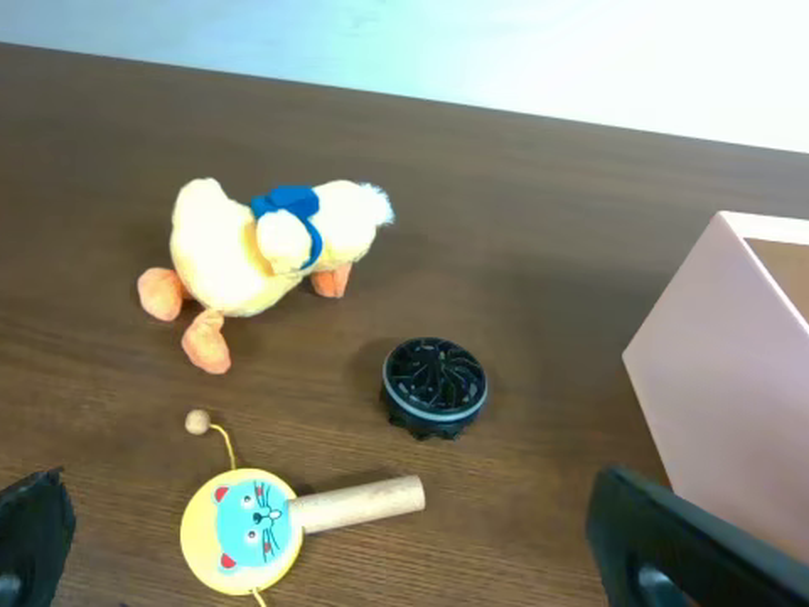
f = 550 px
Moving the yellow duck the least distance sideways to touch a side border, which border, left or right, would it touch? -> left
Is the yellow duck neither right of the centre nor in the exact middle of the photo? -> yes
Were the photo printed and hung upside down on a wall, which of the yellow duck or the black wheel would be seen nearer the ceiling? -> the black wheel
Is the gripper's horizontal pixel coordinate larger or smaller than the black wheel's, when x is measured from the left edge of the camera image? -> smaller
Should a stitched panorama frame go on the left or right edge to reveal more space on the side of the gripper opposite the black wheel? -> left
Suppose the photo is turned upside down. Does the black wheel end up nearer the top than the yellow duck? -> yes
